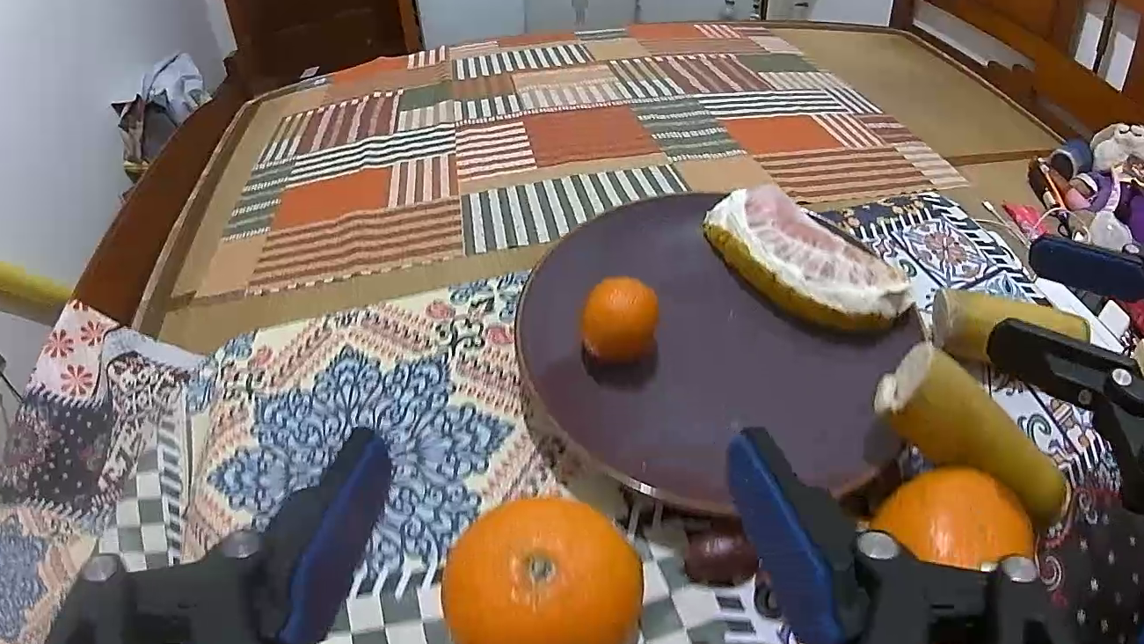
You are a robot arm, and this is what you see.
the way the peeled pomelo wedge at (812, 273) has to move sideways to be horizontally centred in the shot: left.
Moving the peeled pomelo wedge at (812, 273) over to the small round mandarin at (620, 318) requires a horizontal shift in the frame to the left.
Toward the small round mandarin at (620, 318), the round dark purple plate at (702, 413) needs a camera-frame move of 3.5 cm left, 4.0 cm up and 0.3 cm forward.
